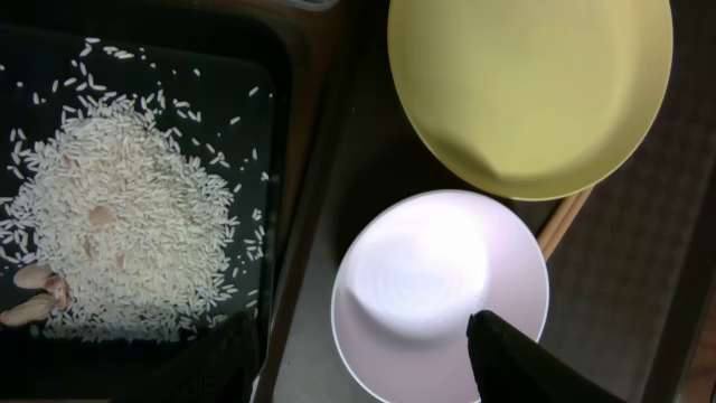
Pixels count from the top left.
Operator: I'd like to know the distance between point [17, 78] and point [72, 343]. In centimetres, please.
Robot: 14 cm.
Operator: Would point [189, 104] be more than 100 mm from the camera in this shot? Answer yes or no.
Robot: Yes.
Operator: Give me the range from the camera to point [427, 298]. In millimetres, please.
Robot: 236 mm.
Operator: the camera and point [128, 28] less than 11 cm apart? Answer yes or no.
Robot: No.
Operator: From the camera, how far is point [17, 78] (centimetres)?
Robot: 19 cm.
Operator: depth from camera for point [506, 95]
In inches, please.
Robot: 9 in.
